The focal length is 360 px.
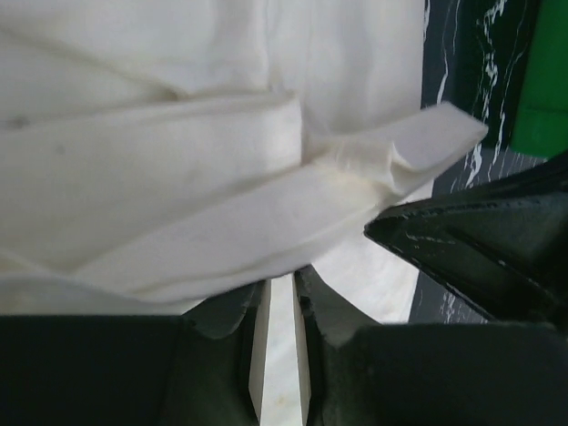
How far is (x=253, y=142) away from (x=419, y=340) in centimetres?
10.7

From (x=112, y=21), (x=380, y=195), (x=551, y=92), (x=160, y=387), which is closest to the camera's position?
(x=160, y=387)

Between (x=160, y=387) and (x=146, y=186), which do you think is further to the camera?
(x=146, y=186)

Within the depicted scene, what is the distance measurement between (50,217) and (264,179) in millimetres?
72

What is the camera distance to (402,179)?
0.17 meters

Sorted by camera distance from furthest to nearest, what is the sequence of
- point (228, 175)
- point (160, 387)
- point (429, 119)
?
point (429, 119) → point (228, 175) → point (160, 387)

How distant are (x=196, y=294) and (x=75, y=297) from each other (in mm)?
34

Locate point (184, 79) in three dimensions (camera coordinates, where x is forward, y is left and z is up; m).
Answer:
(0.113, 0.032, 0.042)

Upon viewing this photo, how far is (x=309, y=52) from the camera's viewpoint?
157 mm

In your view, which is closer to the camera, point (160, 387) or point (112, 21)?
point (160, 387)

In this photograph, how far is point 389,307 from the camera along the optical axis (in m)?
0.24

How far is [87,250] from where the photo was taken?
0.10 metres

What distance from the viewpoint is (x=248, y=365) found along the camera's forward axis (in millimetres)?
75

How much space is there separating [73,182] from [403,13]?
184mm

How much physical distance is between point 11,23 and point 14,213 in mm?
45

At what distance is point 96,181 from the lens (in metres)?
0.10

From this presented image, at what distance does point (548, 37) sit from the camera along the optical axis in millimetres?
330

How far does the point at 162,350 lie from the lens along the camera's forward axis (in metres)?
0.03

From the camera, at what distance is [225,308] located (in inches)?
3.41

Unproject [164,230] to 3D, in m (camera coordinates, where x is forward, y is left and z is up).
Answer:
(0.114, 0.038, -0.006)

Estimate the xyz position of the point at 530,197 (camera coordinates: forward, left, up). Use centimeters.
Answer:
(13.6, -9.6, 0.6)

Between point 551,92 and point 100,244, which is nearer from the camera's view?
point 100,244

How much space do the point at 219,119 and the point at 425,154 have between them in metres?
0.11
